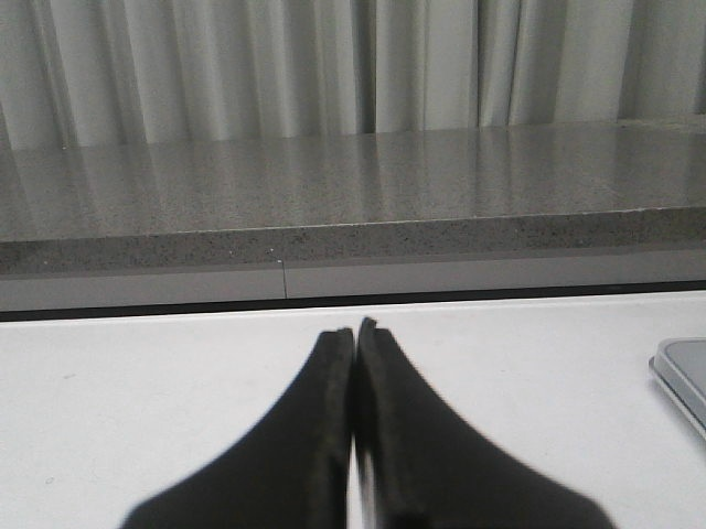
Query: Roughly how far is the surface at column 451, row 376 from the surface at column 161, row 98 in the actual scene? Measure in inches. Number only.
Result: 36.0
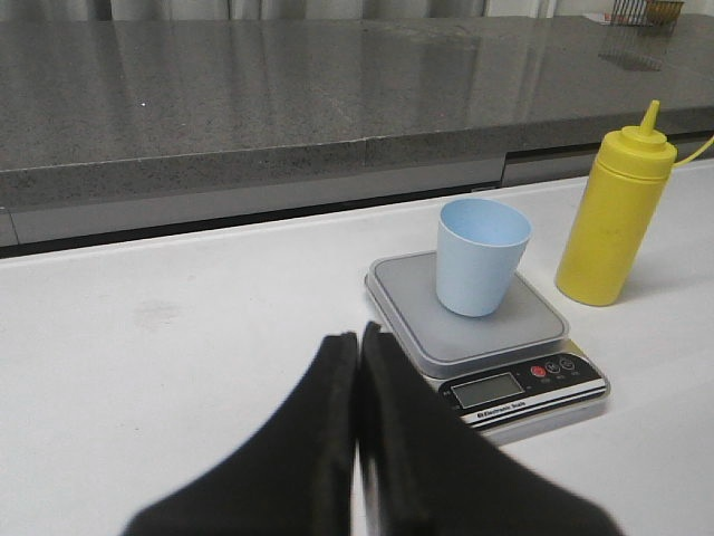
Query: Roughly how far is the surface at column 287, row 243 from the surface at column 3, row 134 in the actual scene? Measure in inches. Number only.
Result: 12.4
